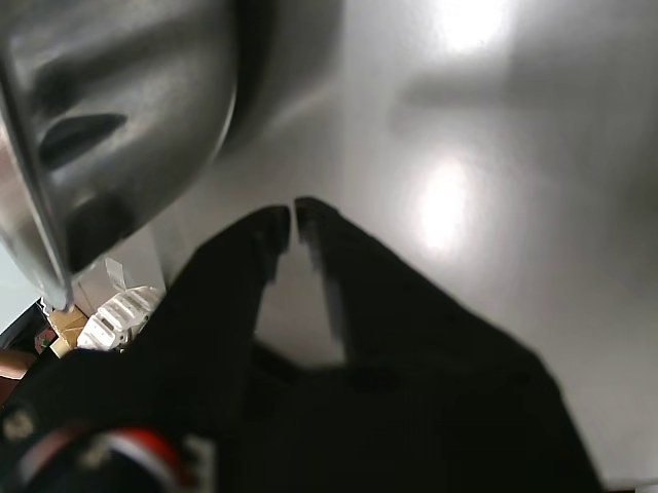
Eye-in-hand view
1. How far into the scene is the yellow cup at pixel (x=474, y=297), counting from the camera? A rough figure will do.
I'd need a view that shows the yellow cup, and this one doesn't.
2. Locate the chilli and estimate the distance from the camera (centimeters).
There isn't a chilli in this view.
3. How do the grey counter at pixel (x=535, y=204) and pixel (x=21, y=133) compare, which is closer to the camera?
pixel (x=21, y=133)
